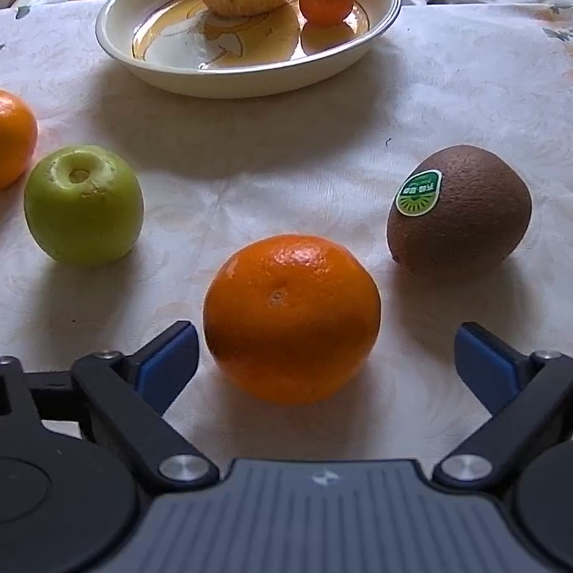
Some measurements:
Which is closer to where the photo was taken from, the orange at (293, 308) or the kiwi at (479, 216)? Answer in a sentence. The orange is closer to the camera.
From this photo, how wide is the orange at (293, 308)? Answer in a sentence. My estimate is 5.0 centimetres.
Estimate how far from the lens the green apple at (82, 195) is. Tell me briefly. Somewhere near 16.0 centimetres.
